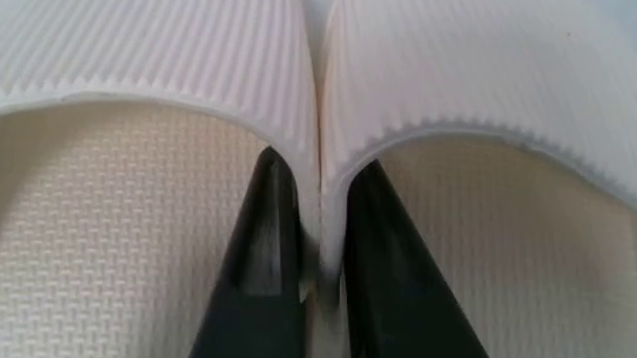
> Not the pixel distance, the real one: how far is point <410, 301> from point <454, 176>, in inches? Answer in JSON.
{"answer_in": 3.0}
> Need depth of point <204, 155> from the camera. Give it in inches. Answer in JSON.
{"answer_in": 5.3}
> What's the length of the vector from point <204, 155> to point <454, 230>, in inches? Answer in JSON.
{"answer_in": 3.0}
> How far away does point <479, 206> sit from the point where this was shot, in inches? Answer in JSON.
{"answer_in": 5.6}
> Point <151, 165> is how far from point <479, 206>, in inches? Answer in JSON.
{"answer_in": 3.8}
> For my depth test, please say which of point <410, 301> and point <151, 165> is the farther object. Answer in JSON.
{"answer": "point <151, 165>"}
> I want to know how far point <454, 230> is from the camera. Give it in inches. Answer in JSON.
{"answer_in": 5.4}
